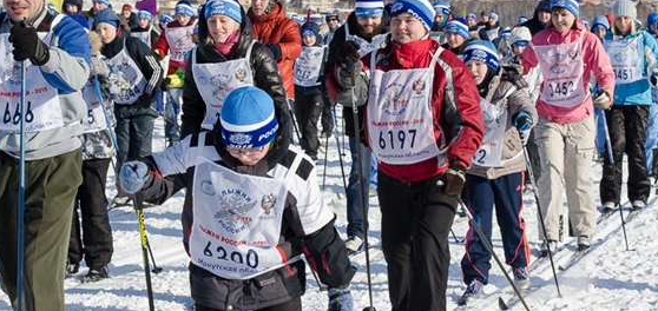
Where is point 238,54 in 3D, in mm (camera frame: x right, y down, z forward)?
(-574, -642, 5893)

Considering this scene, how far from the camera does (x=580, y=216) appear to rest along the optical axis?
8.39 m

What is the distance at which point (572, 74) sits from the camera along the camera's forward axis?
27.0 ft

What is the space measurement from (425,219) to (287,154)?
1368 mm

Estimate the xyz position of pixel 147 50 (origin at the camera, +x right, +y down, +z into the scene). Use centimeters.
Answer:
(-172, -100, 875)

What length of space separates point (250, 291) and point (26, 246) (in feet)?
4.13

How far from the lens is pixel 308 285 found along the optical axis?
6.88 metres

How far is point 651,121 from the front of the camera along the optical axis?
1213cm

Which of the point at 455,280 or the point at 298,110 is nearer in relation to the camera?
the point at 455,280

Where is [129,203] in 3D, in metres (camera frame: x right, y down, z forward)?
(-2.16, 0.52, 9.96)

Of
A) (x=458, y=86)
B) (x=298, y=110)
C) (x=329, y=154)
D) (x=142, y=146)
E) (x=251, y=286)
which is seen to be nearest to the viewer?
(x=251, y=286)

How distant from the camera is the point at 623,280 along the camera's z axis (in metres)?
7.14

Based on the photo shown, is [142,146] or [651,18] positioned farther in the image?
[651,18]

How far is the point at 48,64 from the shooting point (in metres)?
4.13

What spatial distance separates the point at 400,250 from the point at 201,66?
69.8 inches

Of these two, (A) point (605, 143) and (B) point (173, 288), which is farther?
(A) point (605, 143)

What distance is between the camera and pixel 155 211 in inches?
385

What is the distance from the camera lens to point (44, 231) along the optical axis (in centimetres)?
447

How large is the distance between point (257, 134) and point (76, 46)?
1.26 metres

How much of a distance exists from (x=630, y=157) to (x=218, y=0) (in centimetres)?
615

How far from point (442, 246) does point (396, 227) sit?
1.09 feet

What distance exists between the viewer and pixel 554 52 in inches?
328

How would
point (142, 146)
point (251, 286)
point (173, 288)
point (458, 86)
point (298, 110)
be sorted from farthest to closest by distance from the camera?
1. point (298, 110)
2. point (142, 146)
3. point (173, 288)
4. point (458, 86)
5. point (251, 286)
